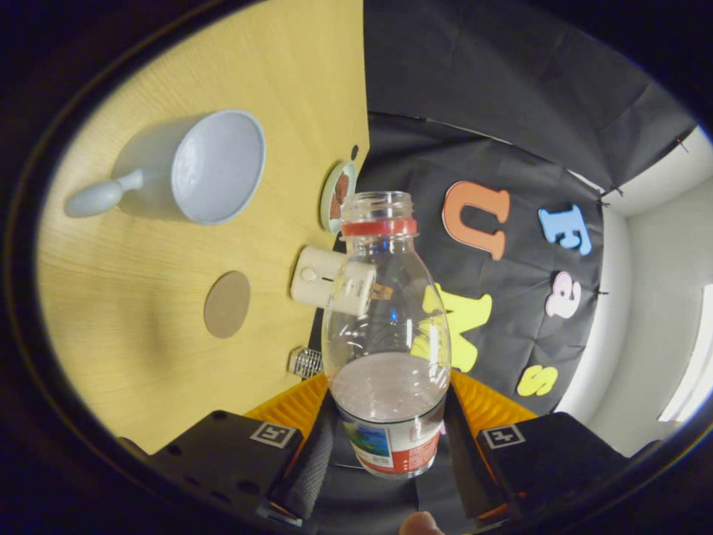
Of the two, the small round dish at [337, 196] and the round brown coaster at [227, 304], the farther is the small round dish.
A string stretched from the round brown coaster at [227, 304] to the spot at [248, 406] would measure 30.5 cm.
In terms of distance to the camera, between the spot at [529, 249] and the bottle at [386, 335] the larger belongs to the spot at [529, 249].
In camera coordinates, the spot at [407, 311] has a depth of 9.2 cm.
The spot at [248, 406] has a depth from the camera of 41.2 cm.
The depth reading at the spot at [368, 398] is 9.1 cm.
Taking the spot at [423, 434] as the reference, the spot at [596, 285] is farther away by 74.7 cm.
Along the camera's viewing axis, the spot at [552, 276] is 84.0 cm out.
